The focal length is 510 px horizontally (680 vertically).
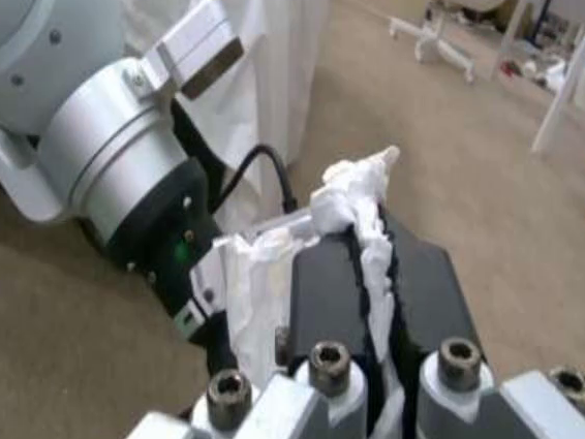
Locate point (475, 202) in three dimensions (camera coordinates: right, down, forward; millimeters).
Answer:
(675, -45, 1820)

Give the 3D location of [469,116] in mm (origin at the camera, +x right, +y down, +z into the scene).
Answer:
(942, -410, 2640)

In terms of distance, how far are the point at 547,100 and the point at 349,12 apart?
1.537m

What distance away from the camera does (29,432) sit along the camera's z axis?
712 mm

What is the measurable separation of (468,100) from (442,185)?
1225mm

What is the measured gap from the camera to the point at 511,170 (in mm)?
2205

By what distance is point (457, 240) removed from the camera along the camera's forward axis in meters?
1.552

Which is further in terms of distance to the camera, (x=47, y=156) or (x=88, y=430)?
(x=88, y=430)

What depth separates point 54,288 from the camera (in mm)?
916

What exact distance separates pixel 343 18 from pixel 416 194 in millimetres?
1991

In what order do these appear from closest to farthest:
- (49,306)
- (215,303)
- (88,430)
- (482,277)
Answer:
(215,303) → (88,430) → (49,306) → (482,277)

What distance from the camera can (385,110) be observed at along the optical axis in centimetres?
226.7

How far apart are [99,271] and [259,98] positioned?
1.387 feet

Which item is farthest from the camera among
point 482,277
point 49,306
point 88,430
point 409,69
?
point 409,69

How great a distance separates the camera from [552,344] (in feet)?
4.228

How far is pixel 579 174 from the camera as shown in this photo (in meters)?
2.526

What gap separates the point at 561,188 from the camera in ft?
7.441

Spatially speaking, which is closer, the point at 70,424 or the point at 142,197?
the point at 142,197

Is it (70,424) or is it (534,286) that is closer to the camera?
(70,424)

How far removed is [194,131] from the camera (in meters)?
0.797

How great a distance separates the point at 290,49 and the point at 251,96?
0.339 meters

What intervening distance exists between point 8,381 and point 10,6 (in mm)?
623

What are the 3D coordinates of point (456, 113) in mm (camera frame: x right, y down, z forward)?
(862, -418, 2618)
